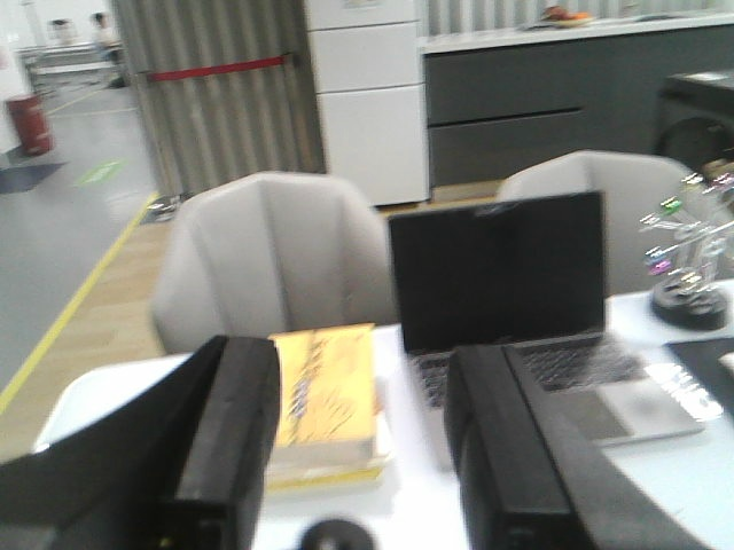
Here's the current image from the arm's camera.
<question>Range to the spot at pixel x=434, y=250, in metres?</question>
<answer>0.751 metres</answer>
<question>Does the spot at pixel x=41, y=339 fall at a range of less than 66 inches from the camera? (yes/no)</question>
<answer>no</answer>
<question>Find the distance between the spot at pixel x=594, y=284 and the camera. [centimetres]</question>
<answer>79.0 centimetres</answer>
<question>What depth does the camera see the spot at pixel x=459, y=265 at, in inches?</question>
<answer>29.9 inches</answer>
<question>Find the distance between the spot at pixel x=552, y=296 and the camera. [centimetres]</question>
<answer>78.8 centimetres</answer>
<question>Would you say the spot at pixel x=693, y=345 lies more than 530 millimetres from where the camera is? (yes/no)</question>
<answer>yes</answer>
